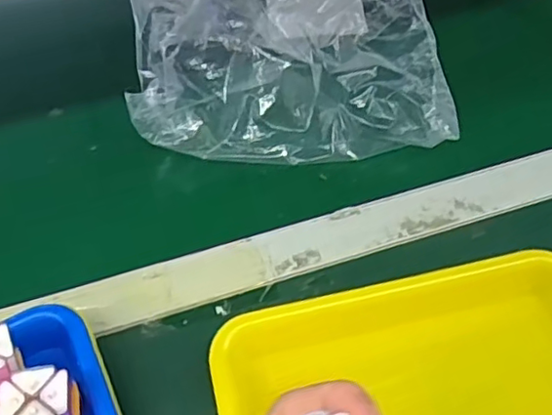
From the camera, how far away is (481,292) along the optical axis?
0.424m

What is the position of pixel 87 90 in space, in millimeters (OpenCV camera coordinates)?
(-178, -111, 563)

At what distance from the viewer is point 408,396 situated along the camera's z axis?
407 millimetres

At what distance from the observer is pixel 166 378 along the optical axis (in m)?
0.408

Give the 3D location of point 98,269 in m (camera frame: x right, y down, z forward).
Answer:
(-0.137, 0.047, 0.467)

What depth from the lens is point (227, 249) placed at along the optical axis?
1.509 feet

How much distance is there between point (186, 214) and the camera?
0.499 meters

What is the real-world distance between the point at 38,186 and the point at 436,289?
327 millimetres

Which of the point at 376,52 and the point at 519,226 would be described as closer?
the point at 519,226

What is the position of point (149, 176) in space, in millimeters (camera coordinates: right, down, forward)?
(-108, -27, 517)

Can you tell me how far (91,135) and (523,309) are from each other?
372 millimetres

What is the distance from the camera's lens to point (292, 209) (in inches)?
19.32

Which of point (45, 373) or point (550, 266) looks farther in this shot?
point (550, 266)

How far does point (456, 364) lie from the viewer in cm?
41.2

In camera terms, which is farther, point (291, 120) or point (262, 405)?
point (291, 120)

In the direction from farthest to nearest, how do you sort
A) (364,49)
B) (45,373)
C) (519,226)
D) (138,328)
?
(364,49)
(519,226)
(138,328)
(45,373)

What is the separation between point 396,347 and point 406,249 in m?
0.079

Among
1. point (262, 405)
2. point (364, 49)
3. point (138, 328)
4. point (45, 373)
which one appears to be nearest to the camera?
point (45, 373)

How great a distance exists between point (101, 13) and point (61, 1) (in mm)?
65

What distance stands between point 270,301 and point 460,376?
135 millimetres

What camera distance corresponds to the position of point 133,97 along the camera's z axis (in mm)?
475

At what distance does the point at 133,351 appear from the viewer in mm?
417

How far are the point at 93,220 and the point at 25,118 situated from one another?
132 millimetres
